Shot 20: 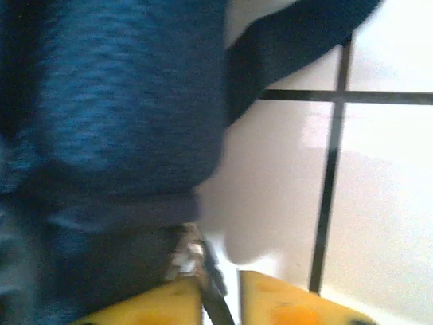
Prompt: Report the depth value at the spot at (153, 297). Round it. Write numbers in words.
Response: Seven centimetres.

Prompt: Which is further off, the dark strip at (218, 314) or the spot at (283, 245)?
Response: The spot at (283, 245).

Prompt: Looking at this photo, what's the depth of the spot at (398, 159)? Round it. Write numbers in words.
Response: Ten centimetres.

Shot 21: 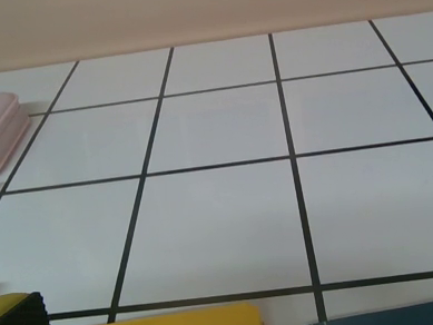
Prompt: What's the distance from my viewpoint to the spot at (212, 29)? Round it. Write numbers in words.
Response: Forty-seven centimetres.

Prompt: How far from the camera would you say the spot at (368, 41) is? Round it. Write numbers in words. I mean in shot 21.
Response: Thirty-nine centimetres.

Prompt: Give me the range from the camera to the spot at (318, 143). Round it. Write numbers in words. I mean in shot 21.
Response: Twenty-nine centimetres.

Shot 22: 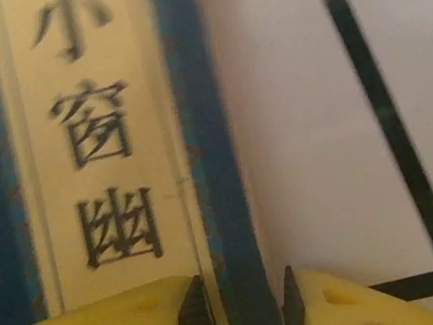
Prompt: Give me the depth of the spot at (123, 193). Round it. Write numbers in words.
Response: Ten centimetres.

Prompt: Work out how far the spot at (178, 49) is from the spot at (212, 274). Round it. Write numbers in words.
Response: Four centimetres.

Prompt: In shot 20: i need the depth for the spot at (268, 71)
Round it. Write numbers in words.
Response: Eleven centimetres.

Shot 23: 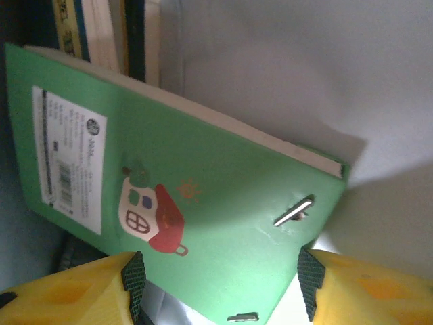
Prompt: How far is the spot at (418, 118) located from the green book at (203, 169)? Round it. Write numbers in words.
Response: Seven centimetres.

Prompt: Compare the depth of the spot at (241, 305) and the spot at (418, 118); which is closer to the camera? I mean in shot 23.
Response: The spot at (418, 118).

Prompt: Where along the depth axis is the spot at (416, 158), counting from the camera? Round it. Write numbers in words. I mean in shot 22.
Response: Eight centimetres.

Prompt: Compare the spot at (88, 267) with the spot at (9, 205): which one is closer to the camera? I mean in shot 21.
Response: The spot at (88, 267).

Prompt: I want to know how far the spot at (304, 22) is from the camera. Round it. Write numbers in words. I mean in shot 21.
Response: Forty-six centimetres.

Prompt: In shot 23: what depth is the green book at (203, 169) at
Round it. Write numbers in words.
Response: Ten centimetres.

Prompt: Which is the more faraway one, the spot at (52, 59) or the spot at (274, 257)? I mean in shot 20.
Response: The spot at (274, 257).

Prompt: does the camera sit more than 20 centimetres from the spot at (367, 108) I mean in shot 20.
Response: Nope.

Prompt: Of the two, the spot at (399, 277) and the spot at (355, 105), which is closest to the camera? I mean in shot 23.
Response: The spot at (399, 277).

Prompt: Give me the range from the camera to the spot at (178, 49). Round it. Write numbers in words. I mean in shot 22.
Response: Nine centimetres.

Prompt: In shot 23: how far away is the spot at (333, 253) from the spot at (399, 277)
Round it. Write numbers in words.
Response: Two centimetres.

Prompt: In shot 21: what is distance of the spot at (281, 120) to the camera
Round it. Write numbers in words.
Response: Thirty-two centimetres.

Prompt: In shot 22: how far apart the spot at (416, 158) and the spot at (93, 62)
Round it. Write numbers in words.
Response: Six centimetres.

